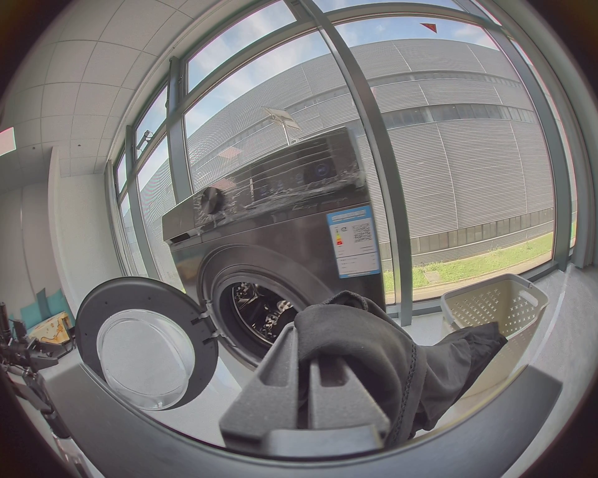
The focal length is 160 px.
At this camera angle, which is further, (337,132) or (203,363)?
(203,363)

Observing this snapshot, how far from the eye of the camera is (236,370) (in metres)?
0.50

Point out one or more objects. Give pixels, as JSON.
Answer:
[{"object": "basket", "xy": [499, 304]}, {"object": "garment", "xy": [386, 354]}]

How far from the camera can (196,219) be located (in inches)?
13.73

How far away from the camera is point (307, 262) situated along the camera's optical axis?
280mm

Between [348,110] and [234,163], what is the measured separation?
81.8cm

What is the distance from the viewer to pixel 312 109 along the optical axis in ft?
2.55

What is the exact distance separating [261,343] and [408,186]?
0.94 meters

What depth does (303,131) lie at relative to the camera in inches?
32.66

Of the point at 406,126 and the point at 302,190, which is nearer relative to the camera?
the point at 302,190

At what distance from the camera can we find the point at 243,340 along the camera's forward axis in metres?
0.46

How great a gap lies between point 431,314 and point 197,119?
2.32 metres

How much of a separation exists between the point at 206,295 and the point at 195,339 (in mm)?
142

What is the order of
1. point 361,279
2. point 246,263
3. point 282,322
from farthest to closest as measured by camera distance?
point 282,322 > point 246,263 > point 361,279

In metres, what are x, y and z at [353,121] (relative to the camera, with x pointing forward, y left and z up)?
(0.719, -0.291, 0.623)

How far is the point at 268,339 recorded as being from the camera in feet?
1.67

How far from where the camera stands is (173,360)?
28.7 cm

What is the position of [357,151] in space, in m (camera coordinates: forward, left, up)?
(0.212, -0.085, 0.128)
